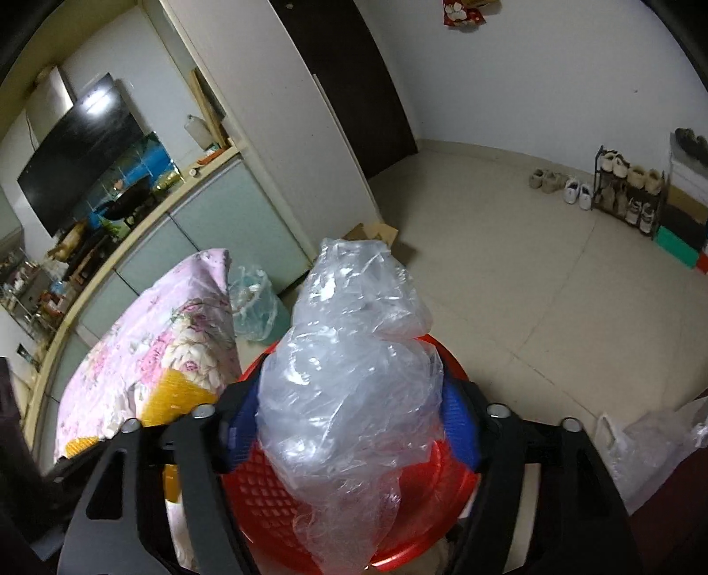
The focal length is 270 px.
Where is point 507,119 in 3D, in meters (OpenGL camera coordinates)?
(0.951, 1.045, -1.217)

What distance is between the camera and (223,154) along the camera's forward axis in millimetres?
905

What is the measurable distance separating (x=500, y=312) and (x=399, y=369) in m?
0.923

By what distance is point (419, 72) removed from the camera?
141.5 cm

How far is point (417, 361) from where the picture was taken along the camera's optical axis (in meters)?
0.089

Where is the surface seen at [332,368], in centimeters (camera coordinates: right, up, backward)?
(-0.6, -2.4, -8.3)

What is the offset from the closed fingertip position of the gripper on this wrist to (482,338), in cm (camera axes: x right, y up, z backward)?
(43.5, -12.2, -70.0)

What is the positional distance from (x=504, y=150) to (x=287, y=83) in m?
1.447

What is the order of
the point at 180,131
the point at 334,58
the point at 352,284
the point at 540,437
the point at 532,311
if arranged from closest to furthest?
the point at 540,437 → the point at 352,284 → the point at 532,311 → the point at 180,131 → the point at 334,58

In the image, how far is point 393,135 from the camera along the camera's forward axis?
6.251 ft

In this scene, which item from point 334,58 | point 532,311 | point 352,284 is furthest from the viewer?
point 334,58

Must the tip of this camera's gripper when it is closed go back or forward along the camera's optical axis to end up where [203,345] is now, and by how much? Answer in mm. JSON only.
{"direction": "forward", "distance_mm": 158}

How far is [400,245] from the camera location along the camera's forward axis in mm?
1298

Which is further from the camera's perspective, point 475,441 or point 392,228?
point 392,228

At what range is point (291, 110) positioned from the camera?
0.735m

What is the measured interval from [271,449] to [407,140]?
2.351 m

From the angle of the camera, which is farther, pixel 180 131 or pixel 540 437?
pixel 180 131

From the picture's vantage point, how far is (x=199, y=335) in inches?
11.79

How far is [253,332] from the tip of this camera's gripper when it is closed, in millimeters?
1040

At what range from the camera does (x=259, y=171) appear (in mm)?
886

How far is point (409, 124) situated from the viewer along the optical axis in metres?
1.926

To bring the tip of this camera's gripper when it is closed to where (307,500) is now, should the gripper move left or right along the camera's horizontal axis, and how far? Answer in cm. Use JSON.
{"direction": "left", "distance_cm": 1.9}

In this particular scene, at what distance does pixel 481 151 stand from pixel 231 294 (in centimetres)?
180.0

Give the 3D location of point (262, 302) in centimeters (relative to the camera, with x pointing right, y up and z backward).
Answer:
(-35.4, -4.8, -104.8)

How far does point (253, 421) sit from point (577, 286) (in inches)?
43.69

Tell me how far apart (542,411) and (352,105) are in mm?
2052

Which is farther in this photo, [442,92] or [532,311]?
[442,92]
